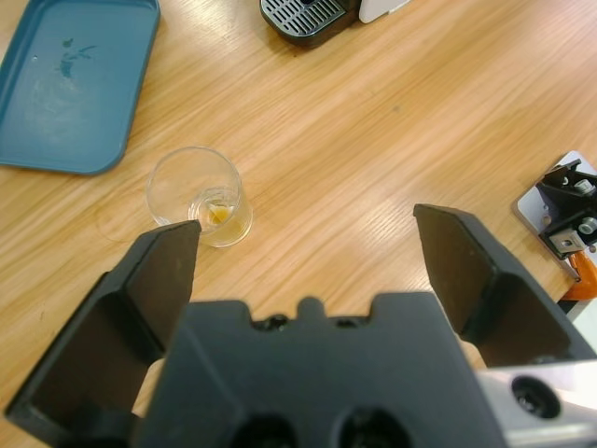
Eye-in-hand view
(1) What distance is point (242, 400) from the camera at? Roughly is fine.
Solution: From the viewpoint of this photo, point (242, 400) is 43 mm away.
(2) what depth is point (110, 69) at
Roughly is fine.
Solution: The distance from the camera to point (110, 69) is 314 mm.
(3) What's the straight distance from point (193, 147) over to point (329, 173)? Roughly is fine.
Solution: As the crow flies, point (193, 147) to point (329, 173) is 153 mm.
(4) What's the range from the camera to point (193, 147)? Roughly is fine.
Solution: From the viewpoint of this photo, point (193, 147) is 305 mm away.
